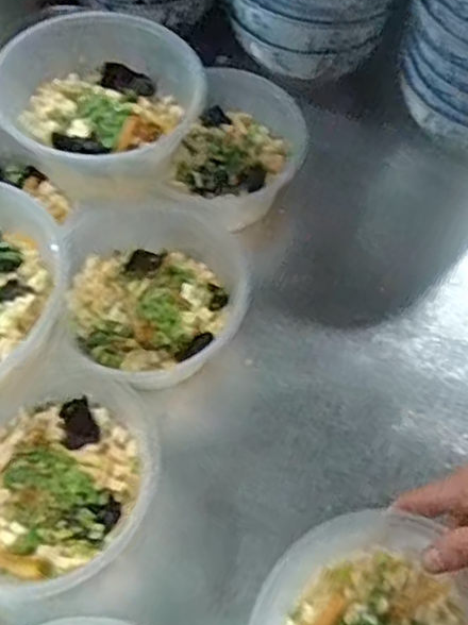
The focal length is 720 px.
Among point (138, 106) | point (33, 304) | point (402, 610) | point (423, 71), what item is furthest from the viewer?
point (423, 71)

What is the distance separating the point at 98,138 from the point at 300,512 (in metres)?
0.356

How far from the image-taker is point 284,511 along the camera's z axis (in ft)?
2.018

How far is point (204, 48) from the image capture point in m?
0.821

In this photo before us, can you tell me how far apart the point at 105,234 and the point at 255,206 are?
0.142 metres

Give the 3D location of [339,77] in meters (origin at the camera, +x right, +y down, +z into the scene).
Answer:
(0.119, -0.265, 0.783)

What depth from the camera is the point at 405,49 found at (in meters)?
0.709

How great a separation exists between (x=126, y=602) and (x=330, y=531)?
17.6 centimetres

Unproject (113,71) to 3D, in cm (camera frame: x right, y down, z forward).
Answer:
(-11.0, -22.0, 65.1)

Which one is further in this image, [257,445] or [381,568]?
[257,445]

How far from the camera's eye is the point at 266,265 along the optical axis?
69.9 centimetres

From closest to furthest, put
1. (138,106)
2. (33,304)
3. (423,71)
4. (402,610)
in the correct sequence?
(402,610), (33,304), (138,106), (423,71)

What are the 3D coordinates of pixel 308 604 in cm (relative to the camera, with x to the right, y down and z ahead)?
(5.1, 19.6, 49.7)

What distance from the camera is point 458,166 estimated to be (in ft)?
2.556

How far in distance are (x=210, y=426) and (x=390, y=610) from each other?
227mm

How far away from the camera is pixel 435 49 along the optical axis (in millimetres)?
661

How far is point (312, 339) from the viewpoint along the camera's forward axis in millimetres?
676

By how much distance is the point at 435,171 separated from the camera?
0.789 m

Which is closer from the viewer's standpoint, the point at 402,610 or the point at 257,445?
the point at 402,610

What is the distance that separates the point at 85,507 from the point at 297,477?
178 millimetres

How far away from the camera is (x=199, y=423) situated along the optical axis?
0.650m

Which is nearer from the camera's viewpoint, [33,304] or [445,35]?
[33,304]

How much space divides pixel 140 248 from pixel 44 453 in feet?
0.647
